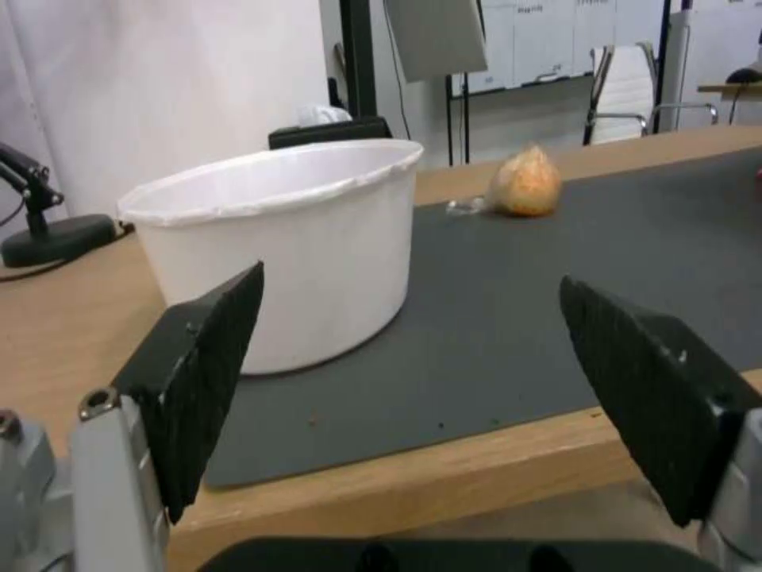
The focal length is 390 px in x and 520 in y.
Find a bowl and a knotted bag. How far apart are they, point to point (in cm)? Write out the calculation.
Bowl: at (279, 239), depth ≈ 21.4 cm
Knotted bag: at (523, 183), depth ≈ 44.8 cm
Offset in the image plane ≈ 23.4 cm
Depth offset = 44.8 - 21.4 = 23.4 cm
Total distance = sqrt(offset in the image plane^2 + depth offset^2) = sqrt(23.4^2 + 23.4^2) = 33.1 cm
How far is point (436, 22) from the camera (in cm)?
176.0
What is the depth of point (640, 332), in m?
0.09
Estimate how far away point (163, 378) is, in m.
0.08
